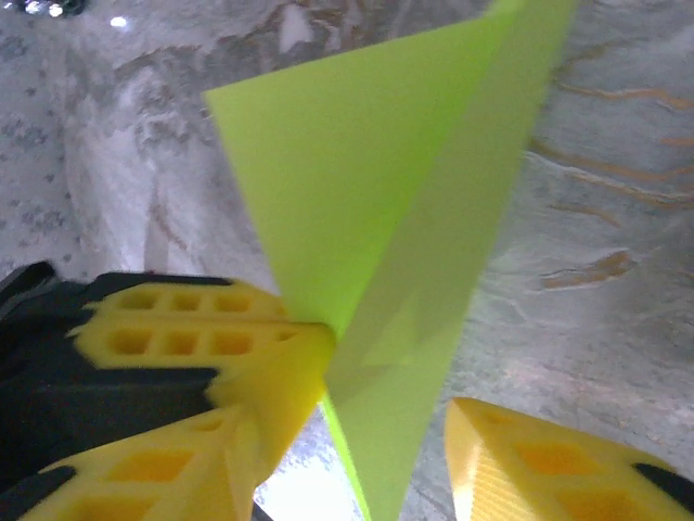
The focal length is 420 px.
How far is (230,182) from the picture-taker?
24.5 centimetres

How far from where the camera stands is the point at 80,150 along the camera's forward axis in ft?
1.60

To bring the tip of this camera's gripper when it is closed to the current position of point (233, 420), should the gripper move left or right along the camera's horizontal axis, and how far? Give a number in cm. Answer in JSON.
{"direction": "left", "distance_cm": 2.3}

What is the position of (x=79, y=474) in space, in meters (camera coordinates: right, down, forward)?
(-0.040, 0.032, 0.063)

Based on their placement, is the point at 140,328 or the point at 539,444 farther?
the point at 140,328

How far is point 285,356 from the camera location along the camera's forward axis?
0.344 feet

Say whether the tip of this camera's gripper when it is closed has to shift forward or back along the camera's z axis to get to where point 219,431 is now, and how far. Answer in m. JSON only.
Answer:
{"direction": "back", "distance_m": 0.017}

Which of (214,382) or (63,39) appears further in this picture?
(63,39)

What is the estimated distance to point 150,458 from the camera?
72 millimetres

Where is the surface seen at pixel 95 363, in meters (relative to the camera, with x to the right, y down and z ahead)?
(-0.056, 0.023, 0.093)

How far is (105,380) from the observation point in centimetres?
8.9

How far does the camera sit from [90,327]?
0.10 meters

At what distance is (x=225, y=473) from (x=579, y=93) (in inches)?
4.60

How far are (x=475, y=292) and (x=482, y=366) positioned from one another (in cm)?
2.6

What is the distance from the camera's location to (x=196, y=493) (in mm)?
60

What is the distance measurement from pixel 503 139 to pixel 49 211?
66.3 centimetres

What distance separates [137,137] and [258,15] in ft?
0.65

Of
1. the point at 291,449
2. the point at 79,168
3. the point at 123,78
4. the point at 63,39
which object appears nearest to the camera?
the point at 291,449

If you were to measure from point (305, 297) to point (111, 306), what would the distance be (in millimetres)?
52

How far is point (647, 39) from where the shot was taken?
0.09 meters

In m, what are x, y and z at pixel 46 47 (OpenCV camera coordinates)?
(-0.370, -0.261, 0.513)

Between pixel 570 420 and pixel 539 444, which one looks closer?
pixel 539 444

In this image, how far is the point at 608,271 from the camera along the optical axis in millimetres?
109

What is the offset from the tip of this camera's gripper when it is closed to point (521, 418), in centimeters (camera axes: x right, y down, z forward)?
(3.1, -0.6, -1.4)

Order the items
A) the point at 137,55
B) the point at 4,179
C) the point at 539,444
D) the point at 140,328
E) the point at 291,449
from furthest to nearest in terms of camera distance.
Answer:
the point at 4,179 → the point at 137,55 → the point at 291,449 → the point at 140,328 → the point at 539,444

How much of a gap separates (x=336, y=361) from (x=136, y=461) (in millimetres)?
62

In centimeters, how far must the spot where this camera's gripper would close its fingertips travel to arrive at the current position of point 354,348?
3.3
